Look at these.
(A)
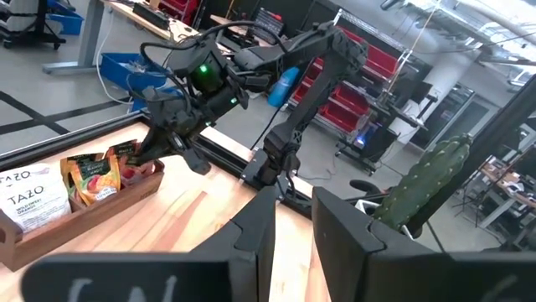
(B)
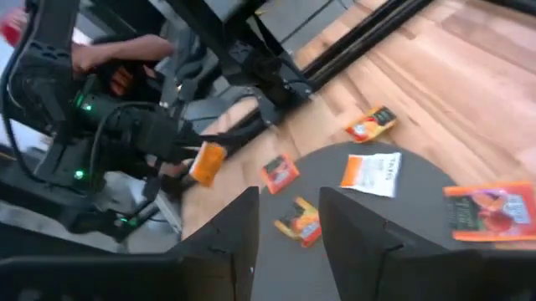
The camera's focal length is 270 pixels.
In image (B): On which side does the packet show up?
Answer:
Right.
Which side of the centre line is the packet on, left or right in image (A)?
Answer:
Left.
